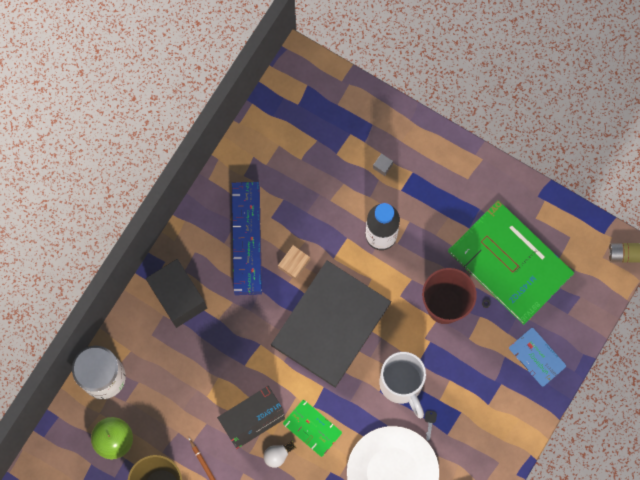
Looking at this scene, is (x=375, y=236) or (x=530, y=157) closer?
(x=375, y=236)

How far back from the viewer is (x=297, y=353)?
2781 millimetres

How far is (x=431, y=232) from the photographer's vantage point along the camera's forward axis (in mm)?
2844

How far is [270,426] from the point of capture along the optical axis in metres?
2.75

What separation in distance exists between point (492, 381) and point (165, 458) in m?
0.56

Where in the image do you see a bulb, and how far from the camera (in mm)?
(277, 454), 2733 mm

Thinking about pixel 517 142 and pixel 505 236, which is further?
pixel 517 142

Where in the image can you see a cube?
(383, 164)

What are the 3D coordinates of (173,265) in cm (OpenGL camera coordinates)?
(-24.0, -4.2, -276.1)

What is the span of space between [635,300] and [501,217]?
0.85 m

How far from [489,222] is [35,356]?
118.7cm

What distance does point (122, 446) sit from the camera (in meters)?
2.72

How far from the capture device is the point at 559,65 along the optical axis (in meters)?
3.70

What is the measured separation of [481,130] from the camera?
366.7 cm

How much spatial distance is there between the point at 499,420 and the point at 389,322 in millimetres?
243

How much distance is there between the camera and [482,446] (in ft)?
9.08

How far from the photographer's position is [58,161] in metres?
3.66

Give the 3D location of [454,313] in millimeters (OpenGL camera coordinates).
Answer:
(224, -123, -2811)
